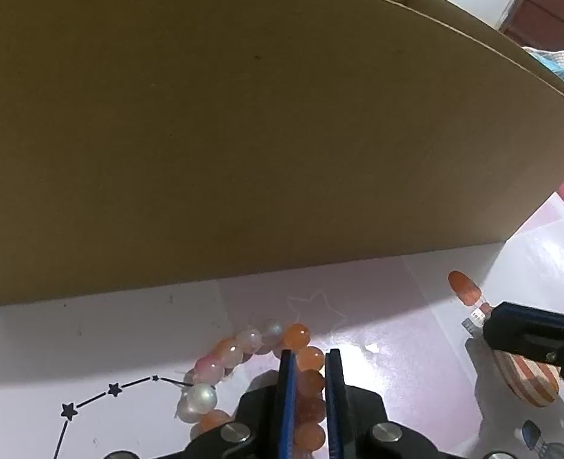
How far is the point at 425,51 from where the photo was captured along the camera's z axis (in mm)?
83

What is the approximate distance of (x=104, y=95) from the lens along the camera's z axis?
0.227ft

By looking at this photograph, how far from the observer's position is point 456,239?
0.192 m

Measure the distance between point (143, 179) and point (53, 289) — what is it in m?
0.058

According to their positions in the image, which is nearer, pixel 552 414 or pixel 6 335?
pixel 6 335

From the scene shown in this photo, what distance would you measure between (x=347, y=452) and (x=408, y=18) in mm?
98

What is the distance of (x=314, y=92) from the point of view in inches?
3.41

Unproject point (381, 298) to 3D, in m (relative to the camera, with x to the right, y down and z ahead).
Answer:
(0.045, 0.030, 0.161)

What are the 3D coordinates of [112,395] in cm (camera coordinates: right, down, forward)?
(-5.5, 5.1, 10.1)

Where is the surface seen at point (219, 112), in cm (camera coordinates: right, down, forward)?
(-1.5, -2.7, 8.3)

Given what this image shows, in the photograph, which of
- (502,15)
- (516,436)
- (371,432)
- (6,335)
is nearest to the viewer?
(371,432)

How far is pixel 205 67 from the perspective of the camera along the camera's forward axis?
0.073 meters

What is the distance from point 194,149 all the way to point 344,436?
2.99 inches

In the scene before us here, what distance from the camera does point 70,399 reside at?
0.312ft

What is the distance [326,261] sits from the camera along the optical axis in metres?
0.161

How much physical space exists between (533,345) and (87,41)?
0.183 metres

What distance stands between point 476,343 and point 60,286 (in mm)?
182

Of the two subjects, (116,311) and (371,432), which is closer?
(371,432)

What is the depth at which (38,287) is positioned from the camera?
0.107 metres

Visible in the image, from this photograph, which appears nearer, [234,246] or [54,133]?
[54,133]

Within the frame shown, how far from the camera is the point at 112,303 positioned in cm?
12.2

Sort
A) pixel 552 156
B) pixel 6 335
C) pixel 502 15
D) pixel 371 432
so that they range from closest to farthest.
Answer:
pixel 371 432
pixel 6 335
pixel 552 156
pixel 502 15

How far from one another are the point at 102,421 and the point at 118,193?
68 millimetres
